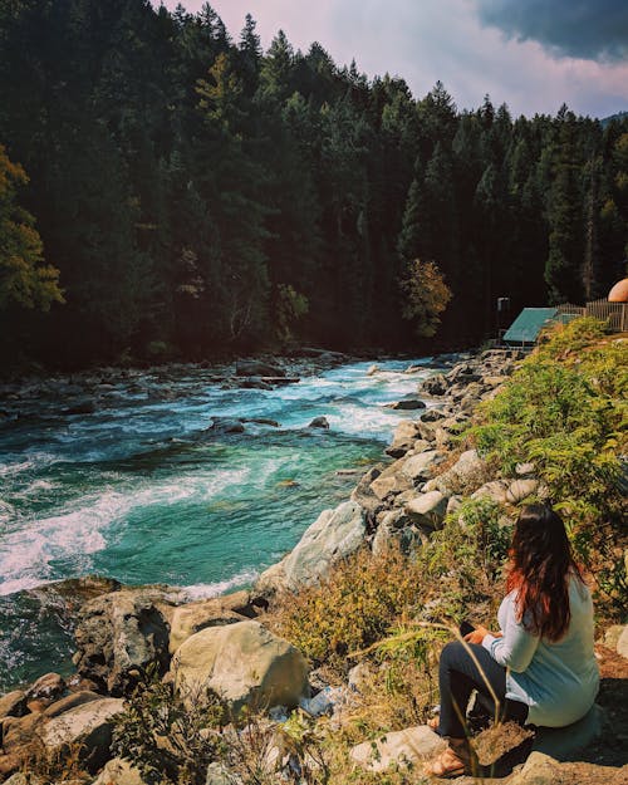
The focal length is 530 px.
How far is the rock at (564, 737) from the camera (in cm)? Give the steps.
Opposite edges: (532, 752), (604, 720)
Real span: about 40.5 cm
Apparent span = sqrt((604 - 532)^2 + (752 - 720)^2) = 79 px
Depth = focal length * real span / apparent span = 530 * 40.5 / 79 = 271.7 cm
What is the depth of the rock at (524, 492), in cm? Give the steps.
Opposite edges: (506, 491), (537, 491)
Real span: about 30.9 cm
Apparent span = 537 - 506 = 31 px
Depth = focal length * real span / apparent span = 530 * 30.9 / 31 = 528.3 cm
